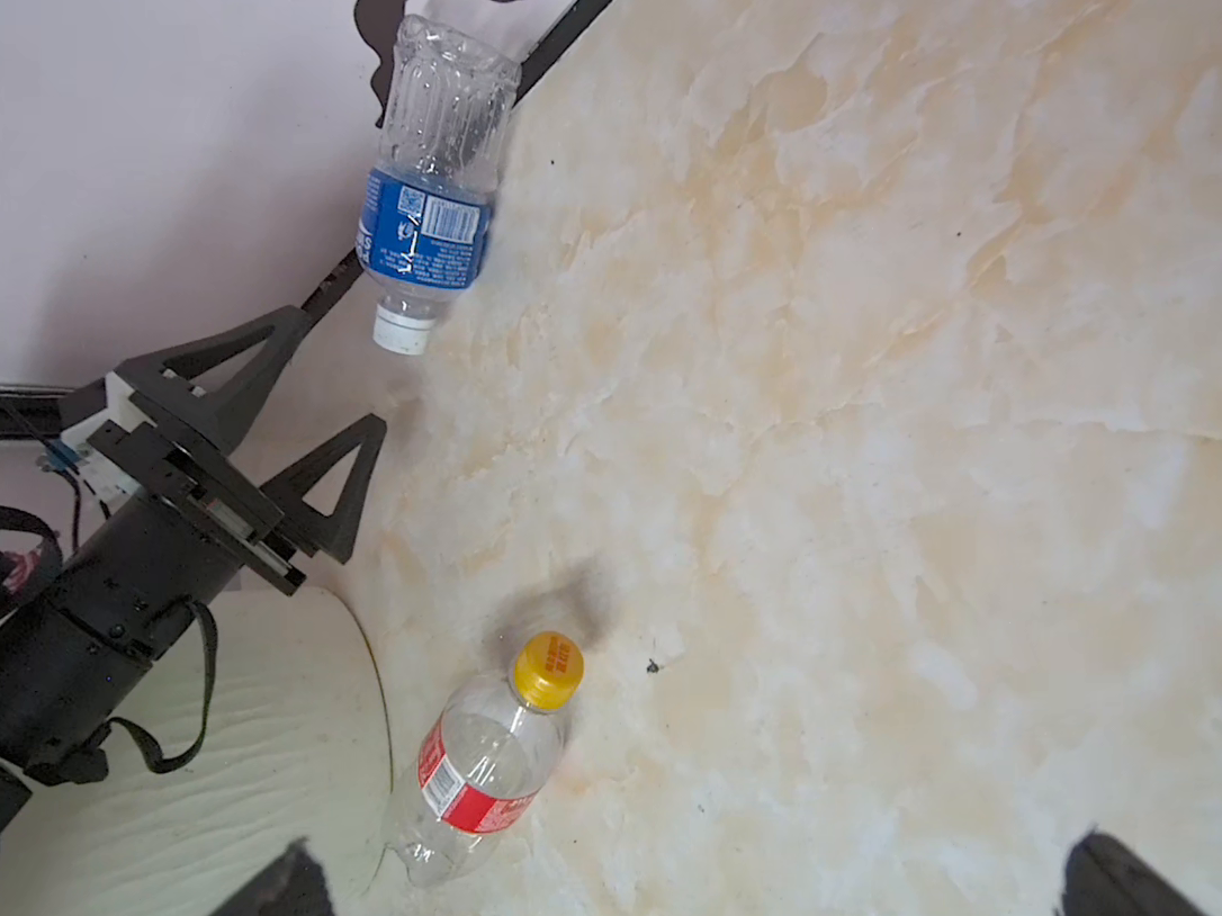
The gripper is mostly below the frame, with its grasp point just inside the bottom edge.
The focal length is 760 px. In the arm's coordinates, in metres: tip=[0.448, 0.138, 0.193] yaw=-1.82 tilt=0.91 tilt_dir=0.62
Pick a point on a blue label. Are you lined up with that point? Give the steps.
Blue label: at (421, 233)
Going straight down, the gripper lands at: (1104, 663)
Gap right in the image ≈ -0.286 m
Gap up in the image ≈ 0.170 m
Image right, in the arm's axes = (cos(yaw), sin(yaw)) = (cos(-1.82), sin(-1.82)) = (-0.247, -0.969)
Image up, in the arm's axes = (-sin(yaw), cos(yaw)) = (0.969, -0.247)
Move = gap right × image right + gap up × image up = -0.286 × (-0.247, -0.969) + 0.170 × (0.969, -0.247) = (0.235, 0.235) m
Goal = tip + move = (0.448, 0.138) + (0.235, 0.235) = (0.683, 0.373) m
Length of the move = √(0.235² + 0.235²) = 0.332 m
Lined up (within 0.02 m)? 0.332 ≥ 0.02, so no
